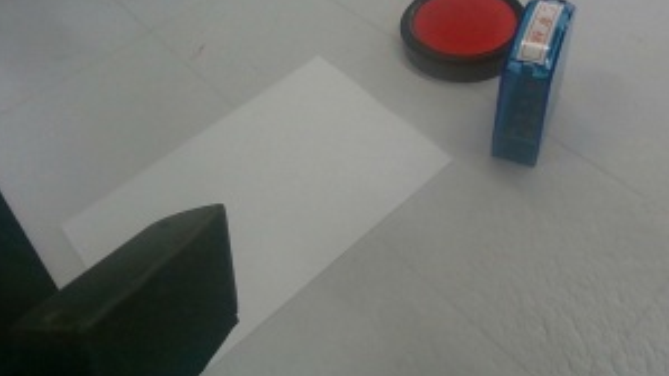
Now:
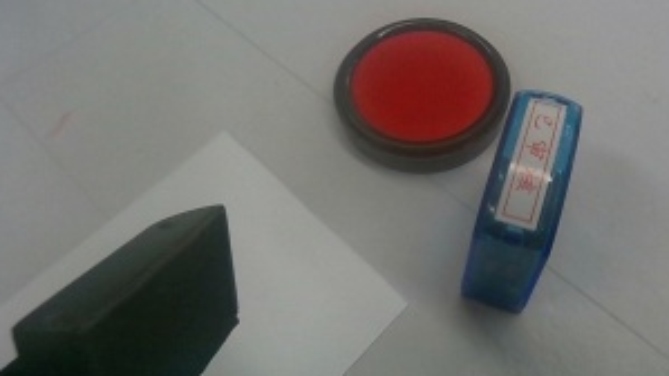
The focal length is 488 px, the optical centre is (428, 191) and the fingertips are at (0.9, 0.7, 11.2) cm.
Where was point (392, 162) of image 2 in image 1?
[441, 73]
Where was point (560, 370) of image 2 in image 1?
[562, 201]
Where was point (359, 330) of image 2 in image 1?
[416, 174]
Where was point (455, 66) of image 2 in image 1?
[487, 10]
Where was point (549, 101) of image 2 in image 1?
[552, 1]
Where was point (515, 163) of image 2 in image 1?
[529, 27]
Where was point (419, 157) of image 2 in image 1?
[462, 66]
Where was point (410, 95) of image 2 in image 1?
[455, 28]
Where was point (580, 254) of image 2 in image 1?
[578, 132]
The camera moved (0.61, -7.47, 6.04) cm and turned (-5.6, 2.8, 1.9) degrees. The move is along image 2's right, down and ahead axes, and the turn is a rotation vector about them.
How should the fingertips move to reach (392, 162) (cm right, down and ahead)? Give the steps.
In image 1: (441, 73)
Lens distortion: small
Without the rotation = (441, 73) rotated by (5.6, -2.8, -1.9) degrees = (412, 21)
Disparity in y = 21 - 162 = -141 px
Pixels from centre = 21 - 191 = -170 px
Depth = (focal length * move down - pixels from centre * move ahead) / disparity = (488 * (-7.47) - (-170) * 6.04) / (-141) = (-3645.36 - (-1026.8)) / (-141) = -2618.56 / (-141) = 18.6 cm
Right of the camera = (x - centre x) * depth / focal length = (392 - 428) * 18.6 / 488 = -1.4 cm
Down from the camera = (y - centre y) * depth / focal length = (162 - 191) * 18.6 / 488 = -1.1 cm
From the fingertips = (right, down, depth) - fingertips = (-1.4, -1.1, 18.6) - (0.9, 0.7, 11.2) = (-2.3, -1.8, 7.4) cm
Between the fingers? no
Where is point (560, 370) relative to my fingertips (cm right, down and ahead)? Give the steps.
In image 1: (562, 201)
Lens distortion: small
Without the rotation = (562, 201) rotated by (5.6, -2.8, -1.9) degrees = (537, 149)
Disparity in y = 149 - 370 = -221 px
Pixels from centre = 149 - 191 = -42 px
Depth = (focal length * move down - pixels from centre * move ahead) / disparity = (488 * (-7.47) - (-42) * 6.04) / (-221) = (-3645.36 - (-253.68)) / (-221) = -3391.68 / (-221) = 15.3 cm
Right of the camera = (x - centre x) * depth / focal length = (560 - 428) * 15.3 / 488 = 4.1 cm
Down from the camera = (y - centre y) * depth / focal length = (370 - 191) * 15.3 / 488 = 5.6 cm
From the fingertips = (right, down, depth) - fingertips = (4.1, 5.6, 15.3) - (0.9, 0.7, 11.2) = (3.2, 4.9, 4.1) cm
Between the fingers? no
